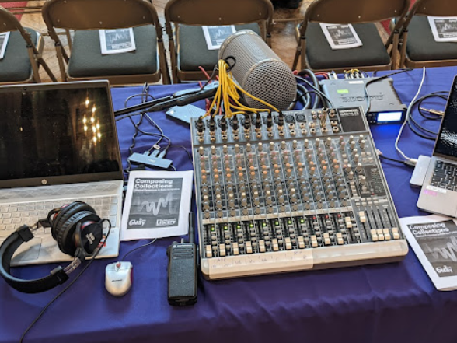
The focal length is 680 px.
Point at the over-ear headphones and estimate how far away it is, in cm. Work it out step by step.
Position in the image: (68, 239)
Edges: (3, 278), (99, 216)
Size in the image = √((99 - 3)² + (278 - 216)²) = 114 px
Physical size ≈ 20.6 cm
Depth = focal length × physical size / size in the image = 680 × 20.6 / 114 = 122.9 cm
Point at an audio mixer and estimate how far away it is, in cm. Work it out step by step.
Position in the image: (291, 193)
Edges: (196, 180), (393, 207)
Size in the image = √((393 - 196)² + (207 - 180)²) = 199 px
Physical size ≈ 38.7 cm
Depth = focal length × physical size / size in the image = 680 × 38.7 / 199 = 132.2 cm
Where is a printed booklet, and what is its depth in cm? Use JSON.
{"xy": [450, 252], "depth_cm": 131.0}
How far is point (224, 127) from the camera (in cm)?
142.9
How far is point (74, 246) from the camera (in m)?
1.25
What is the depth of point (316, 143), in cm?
141.5
